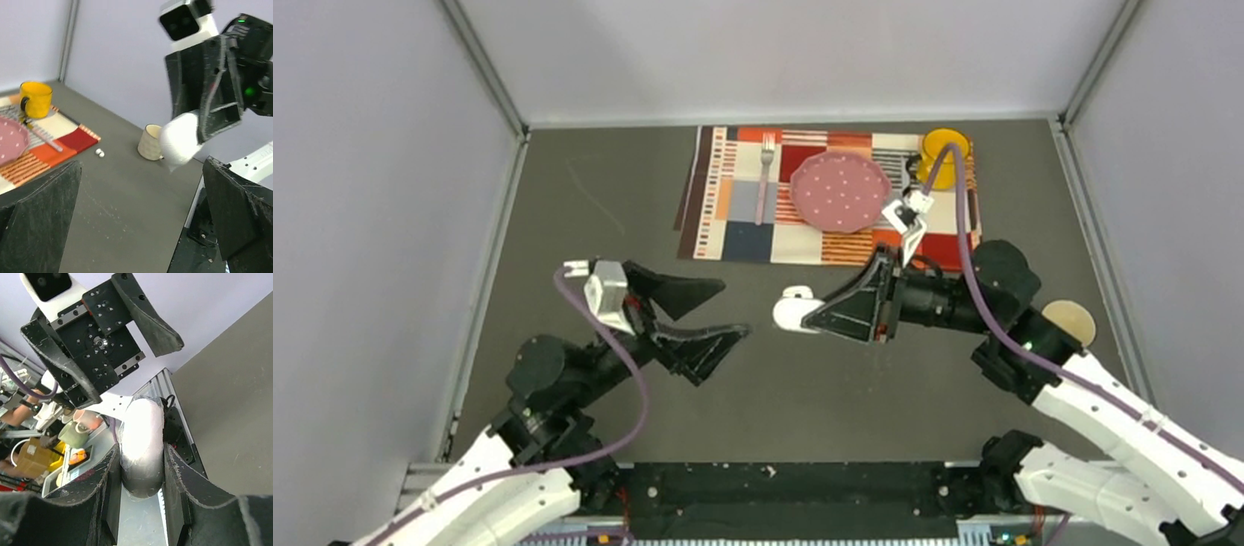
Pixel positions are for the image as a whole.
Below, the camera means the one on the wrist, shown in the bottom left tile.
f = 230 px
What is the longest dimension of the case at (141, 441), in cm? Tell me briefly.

The true length of the case at (141, 441), not its pixel size, is 6.1 cm.

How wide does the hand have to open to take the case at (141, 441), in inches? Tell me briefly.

A grasp on the case at (141, 441) requires a jaw opening of about 1.0 in.

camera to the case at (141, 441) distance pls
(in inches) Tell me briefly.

The case at (141, 441) is at a depth of 4.9 in.

